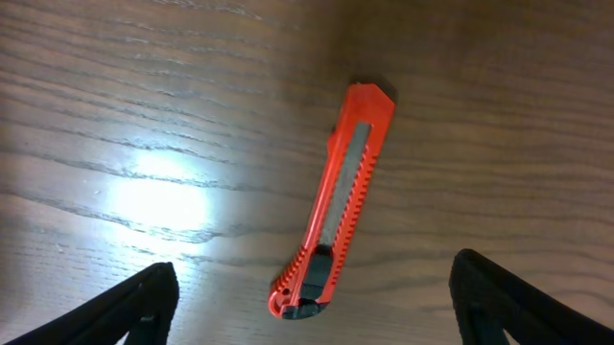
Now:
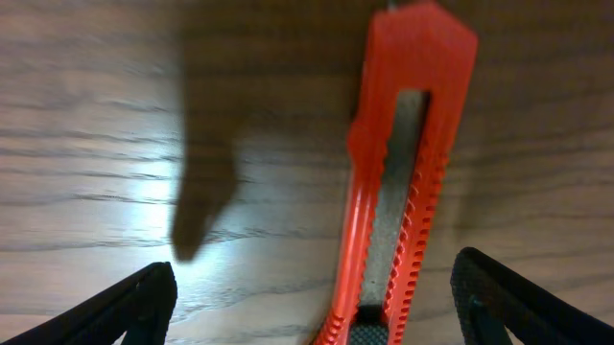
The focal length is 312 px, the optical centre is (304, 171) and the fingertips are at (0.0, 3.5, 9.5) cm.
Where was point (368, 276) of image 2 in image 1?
[326, 225]
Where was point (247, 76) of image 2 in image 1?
[284, 100]
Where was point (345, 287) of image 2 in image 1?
[312, 229]
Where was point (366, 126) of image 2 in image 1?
[338, 136]
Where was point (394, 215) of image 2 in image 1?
[346, 187]
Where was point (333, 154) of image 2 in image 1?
[319, 149]
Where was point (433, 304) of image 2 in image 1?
[362, 255]
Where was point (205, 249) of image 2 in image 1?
[231, 194]
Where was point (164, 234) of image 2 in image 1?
[210, 180]
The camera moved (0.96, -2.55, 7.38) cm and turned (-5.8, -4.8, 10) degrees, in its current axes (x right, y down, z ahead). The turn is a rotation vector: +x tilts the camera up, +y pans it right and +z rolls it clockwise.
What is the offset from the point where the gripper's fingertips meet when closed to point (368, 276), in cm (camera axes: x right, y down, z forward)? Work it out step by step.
Same point in image 1: (326, 225)
Lens distortion: small
With the camera's turn undone = (326, 225) rotated by (5.8, 4.8, -10) degrees = (358, 187)
Shift in y = 187 − 276 = -89 px
Pixels from centre = 187 − 171 = 16 px
Depth = (focal length × move down − pixels from centre × move ahead) ÷ shift = (312 × (-2.55) − 16 × 7.38) ÷ (-89) = (-795.6 − 118.08) ÷ (-89) = -913.68 ÷ (-89) = 10.3 cm
Right of the camera = (x − centre x) × depth ÷ focal length = (368 − 304) × 10.3 ÷ 312 = 2.1 cm
Down from the camera = (y − centre y) × depth ÷ focal length = (276 − 171) × 10.3 ÷ 312 = 3.5 cm
Offset = (right, down, depth) − fingertips = (2.1, 3.5, 10.3) − (0.0, 3.5, 9.5) = (2.1, 0.0, 0.8) cm
Between the fingers? maybe
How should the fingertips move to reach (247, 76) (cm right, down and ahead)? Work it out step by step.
Same point in image 1: (284, 100)
Lens distortion: small
With the camera's turn undone = (284, 100) rotated by (5.8, 4.8, -10) degrees = (295, 69)
Shift in x = 295 − 247 = 48 px
Pixels from centre = 295 − 304 = -9 px
Depth = (focal length × move right − pixels from centre × move ahead) ÷ shift = (312 × 0.96 − (-9) × 7.38) ÷ 48 = (299.52 − (-66.42)) ÷ 48 = 365.94 ÷ 48 = 7.6 cm
Right of the camera = (x − centre x) × depth ÷ focal length = (247 − 304) × 7.6 ÷ 312 = -1.4 cm
Down from the camera = (y − centre y) × depth ÷ focal length = (76 − 171) × 7.6 ÷ 312 = -2.3 cm
Offset = (right, down, depth) − fingertips = (-1.4, -2.3, 7.6) − (0.0, 3.5, 9.5) = (-1.4, -5.8, -1.9) cm
Between the fingers? no
